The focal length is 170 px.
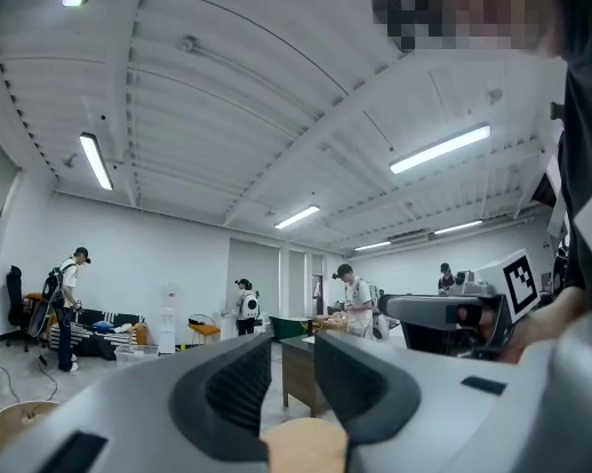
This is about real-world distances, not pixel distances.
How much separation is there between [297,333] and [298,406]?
1.915 meters

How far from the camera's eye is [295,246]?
492.9cm

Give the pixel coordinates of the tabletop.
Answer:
(308, 463)

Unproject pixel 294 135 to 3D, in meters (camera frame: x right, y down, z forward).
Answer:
(-0.014, -1.087, 1.725)

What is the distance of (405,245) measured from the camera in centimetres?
460.7

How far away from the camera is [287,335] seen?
130.12 inches

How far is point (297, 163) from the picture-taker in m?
2.171

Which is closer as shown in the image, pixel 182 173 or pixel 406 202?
pixel 182 173

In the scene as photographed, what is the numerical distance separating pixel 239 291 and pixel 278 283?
155.2 cm

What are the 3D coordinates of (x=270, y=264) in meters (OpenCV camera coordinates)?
(-0.680, 0.738, 4.472)

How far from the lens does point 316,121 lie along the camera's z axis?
156.4 cm

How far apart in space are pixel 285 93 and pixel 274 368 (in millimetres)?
3398

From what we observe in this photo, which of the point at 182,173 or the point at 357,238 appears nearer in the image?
the point at 182,173

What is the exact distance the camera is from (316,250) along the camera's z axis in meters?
5.207

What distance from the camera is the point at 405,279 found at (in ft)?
15.510

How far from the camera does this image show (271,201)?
309.1cm

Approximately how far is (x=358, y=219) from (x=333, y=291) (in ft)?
7.869

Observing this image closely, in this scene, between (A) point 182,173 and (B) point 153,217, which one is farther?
(B) point 153,217
